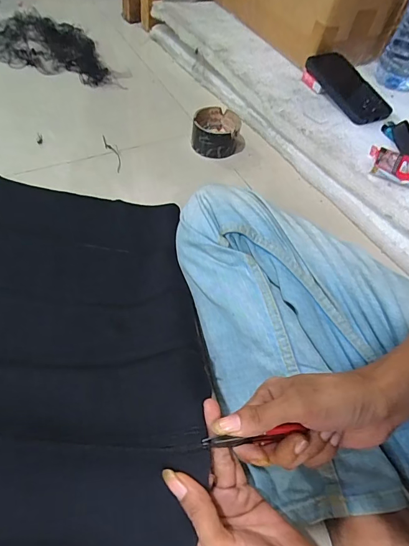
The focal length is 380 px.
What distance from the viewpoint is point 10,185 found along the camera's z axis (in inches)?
22.74

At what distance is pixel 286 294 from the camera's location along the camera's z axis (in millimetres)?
398

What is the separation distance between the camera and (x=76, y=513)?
293mm

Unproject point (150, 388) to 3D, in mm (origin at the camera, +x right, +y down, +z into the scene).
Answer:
(-49, 105, 327)

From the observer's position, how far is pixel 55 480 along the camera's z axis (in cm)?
29.7

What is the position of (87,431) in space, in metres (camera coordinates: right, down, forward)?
(-0.102, 0.138, 0.307)

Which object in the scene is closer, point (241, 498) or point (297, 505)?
point (241, 498)

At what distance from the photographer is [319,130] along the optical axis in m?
0.65

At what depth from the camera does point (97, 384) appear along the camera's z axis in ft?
1.17

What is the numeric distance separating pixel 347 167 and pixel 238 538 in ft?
1.76

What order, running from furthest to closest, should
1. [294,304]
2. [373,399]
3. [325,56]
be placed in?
[325,56] → [294,304] → [373,399]

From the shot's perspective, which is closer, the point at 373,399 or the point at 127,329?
the point at 373,399

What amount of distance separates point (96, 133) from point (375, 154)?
0.45 meters

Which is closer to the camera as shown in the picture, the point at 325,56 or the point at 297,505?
the point at 297,505

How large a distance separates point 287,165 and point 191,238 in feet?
1.07

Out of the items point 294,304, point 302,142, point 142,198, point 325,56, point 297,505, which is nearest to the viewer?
point 297,505

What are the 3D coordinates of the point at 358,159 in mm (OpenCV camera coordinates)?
(230, -167, 610)

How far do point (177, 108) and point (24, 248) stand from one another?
1.370ft

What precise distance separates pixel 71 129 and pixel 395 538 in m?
0.72

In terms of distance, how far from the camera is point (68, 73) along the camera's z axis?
2.564ft

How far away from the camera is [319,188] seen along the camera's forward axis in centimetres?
65.5

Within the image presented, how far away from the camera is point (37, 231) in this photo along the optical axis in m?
0.53

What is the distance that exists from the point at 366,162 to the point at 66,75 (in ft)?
1.96
